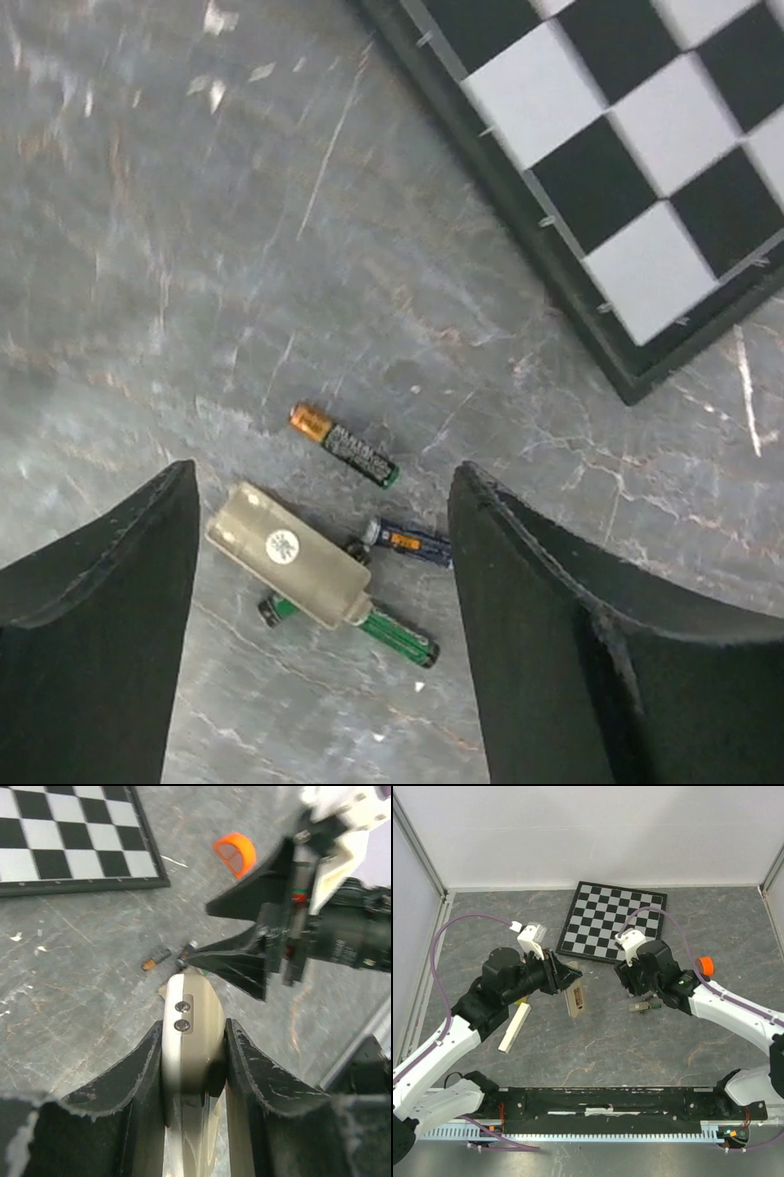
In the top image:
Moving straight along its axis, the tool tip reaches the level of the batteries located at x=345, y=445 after 2.4 inches.
